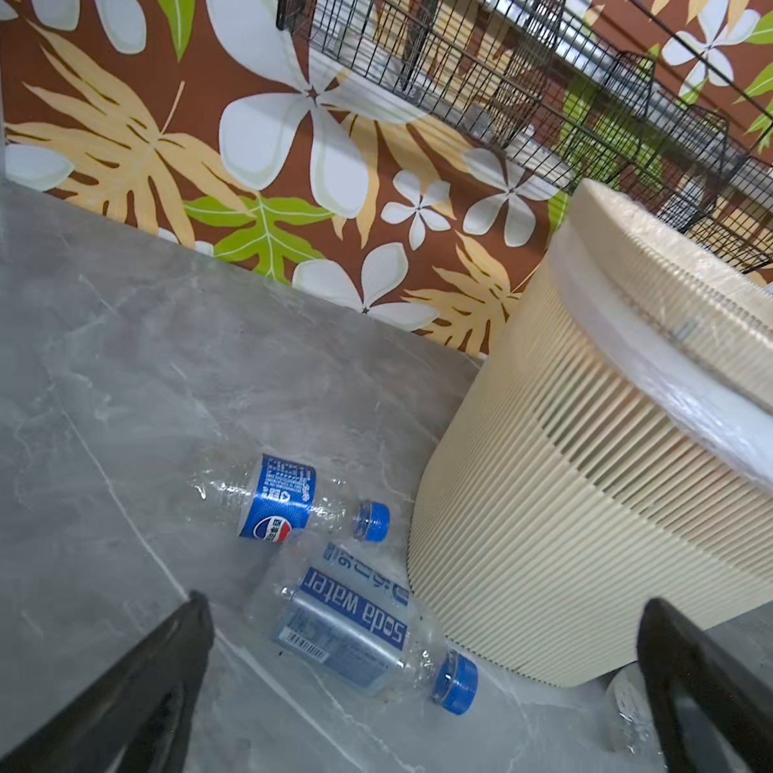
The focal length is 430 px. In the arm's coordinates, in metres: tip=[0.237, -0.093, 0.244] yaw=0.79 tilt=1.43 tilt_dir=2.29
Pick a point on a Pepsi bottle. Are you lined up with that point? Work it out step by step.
Pepsi bottle: pixel (275, 498)
Spot straight below the gripper: below the picture
Offset right in the picture: about -0.021 m
Offset up in the picture: about 0.161 m
Picture right, in the arm's axes = (cos(yaw), sin(yaw)) = (cos(0.79), sin(0.79)) = (0.704, 0.710)
Picture up, in the arm's axes = (-sin(yaw), cos(yaw)) = (-0.710, 0.704)
Move = offset right * picture right + offset up * picture up = -0.021 * (0.704, 0.710) + 0.161 * (-0.710, 0.704) = (-0.129, 0.098) m
Goal = tip + move = (0.237, -0.093) + (-0.129, 0.098) = (0.108, 0.005) m
Length of the move = sqrt((-0.129)^2 + 0.098^2) = 0.162 m
Lined up (within 0.02 m)? 0.162 >= 0.02, so no
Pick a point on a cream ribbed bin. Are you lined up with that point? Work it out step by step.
Cream ribbed bin: pixel (576, 501)
Spot straight below the gripper: below the picture
Offset right in the picture: about 0.124 m
Offset up in the picture: about 0.113 m
Picture right, in the arm's axes = (cos(yaw), sin(yaw)) = (cos(0.79), sin(0.79)) = (0.704, 0.710)
Picture up, in the arm's axes = (-sin(yaw), cos(yaw)) = (-0.710, 0.704)
Move = offset right * picture right + offset up * picture up = 0.124 * (0.704, 0.710) + 0.113 * (-0.710, 0.704) = (0.007, 0.168) m
Goal = tip + move = (0.237, -0.093) + (0.007, 0.168) = (0.244, 0.075) m
Length of the move = sqrt(0.007^2 + 0.168^2) = 0.168 m
Lined up (within 0.02 m)? 0.168 >= 0.02, so no
